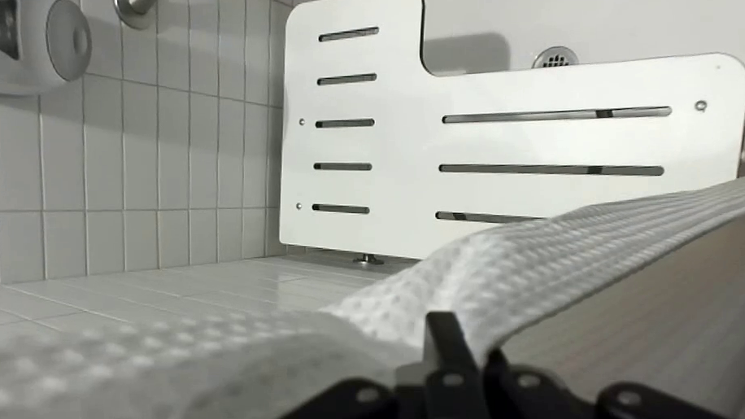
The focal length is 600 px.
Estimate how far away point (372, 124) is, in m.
1.24
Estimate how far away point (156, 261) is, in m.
1.17
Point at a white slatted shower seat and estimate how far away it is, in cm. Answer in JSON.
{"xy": [419, 147], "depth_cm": 117.2}
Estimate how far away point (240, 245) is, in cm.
134.8
